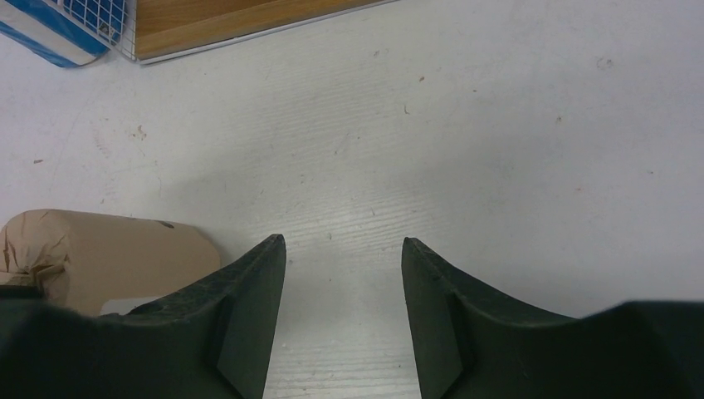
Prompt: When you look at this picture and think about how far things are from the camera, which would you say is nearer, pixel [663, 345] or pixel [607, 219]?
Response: pixel [663, 345]

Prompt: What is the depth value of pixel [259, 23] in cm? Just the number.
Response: 32.4

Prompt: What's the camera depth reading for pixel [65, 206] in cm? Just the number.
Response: 35.0

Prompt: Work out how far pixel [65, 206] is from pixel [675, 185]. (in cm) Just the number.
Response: 50.8

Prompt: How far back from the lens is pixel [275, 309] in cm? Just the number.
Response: 13.0

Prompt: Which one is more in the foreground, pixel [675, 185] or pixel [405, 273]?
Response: pixel [405, 273]

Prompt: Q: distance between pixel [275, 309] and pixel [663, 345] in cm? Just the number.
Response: 11.6

